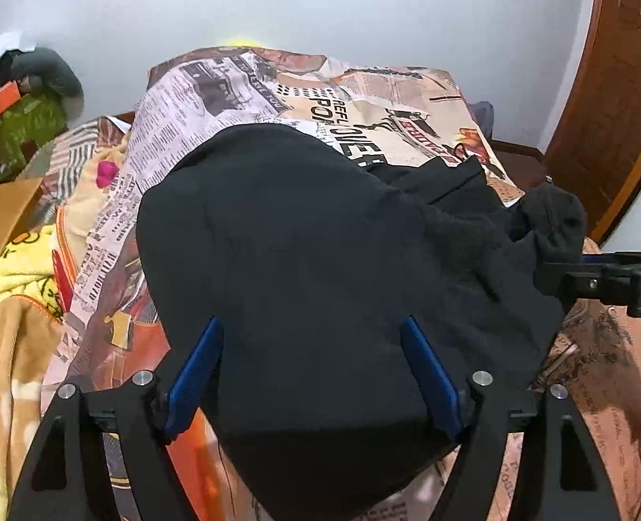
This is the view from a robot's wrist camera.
From the camera, how far is pixel (482,94)? Use a full sentence. From where the picture was taken, pixel (482,94) is about 1.317 metres away.
I need to know: is pixel (505,188) nearer the camera than pixel (216,311) is? No.
how about pixel (200,354), is it farther than 0.05 metres from the camera Yes.
By how much does the camera's distance to pixel (512,80) exceed its distance to pixel (150,453)? Use a full sentence. Seen from the camera, pixel (512,80) lies further off than pixel (150,453) by about 1.175 metres.
Quick one: depth of pixel (331,45)? Use a full sentence. Looking through the camera, pixel (331,45) is about 1.062 metres away.
